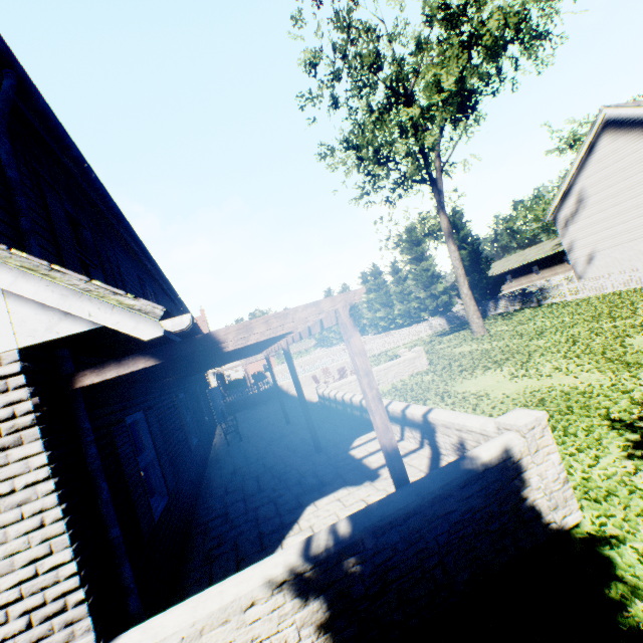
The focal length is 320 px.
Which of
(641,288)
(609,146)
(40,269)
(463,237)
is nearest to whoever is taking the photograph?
(40,269)

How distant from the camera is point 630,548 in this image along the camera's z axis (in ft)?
12.4

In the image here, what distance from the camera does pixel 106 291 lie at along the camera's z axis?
9.48ft

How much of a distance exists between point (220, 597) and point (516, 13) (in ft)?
75.6

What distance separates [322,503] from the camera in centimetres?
567

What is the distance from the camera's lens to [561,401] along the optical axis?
7527mm

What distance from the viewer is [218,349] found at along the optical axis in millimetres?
4281

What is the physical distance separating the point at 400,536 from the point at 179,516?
448 cm

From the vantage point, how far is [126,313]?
9.79 ft

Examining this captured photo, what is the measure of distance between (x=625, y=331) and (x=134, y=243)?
1554cm

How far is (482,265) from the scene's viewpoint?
114ft

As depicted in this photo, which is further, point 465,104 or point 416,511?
point 465,104

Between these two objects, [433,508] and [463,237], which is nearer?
[433,508]

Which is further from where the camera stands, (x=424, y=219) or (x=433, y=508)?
(x=424, y=219)

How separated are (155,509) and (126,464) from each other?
1.26 m

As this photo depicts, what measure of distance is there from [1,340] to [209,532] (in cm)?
500

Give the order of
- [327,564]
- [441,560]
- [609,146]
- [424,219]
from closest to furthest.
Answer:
[327,564] < [441,560] < [609,146] < [424,219]

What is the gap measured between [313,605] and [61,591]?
217cm

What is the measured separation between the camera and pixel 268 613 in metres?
2.97

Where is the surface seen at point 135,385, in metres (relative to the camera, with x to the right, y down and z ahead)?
(-3.23, 1.11, 5.57)

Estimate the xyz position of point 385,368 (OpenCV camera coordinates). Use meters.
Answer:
(2.88, 2.11, 14.49)

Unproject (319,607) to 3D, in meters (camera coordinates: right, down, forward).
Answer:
(-0.01, 2.75, 3.10)

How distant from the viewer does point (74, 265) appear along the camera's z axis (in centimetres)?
461
